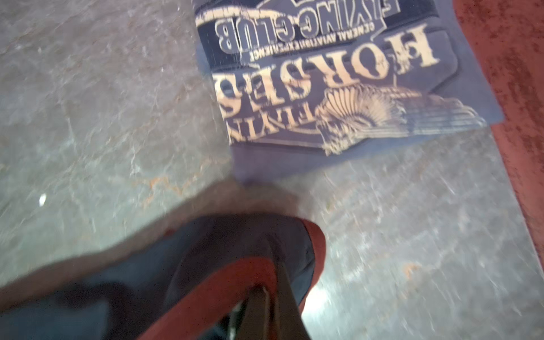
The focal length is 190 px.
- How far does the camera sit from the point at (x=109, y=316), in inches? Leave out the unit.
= 6.3
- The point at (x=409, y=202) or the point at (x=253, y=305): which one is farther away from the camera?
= point at (x=409, y=202)
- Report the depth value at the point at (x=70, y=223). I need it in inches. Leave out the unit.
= 6.6
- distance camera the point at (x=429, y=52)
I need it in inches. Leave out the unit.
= 6.9
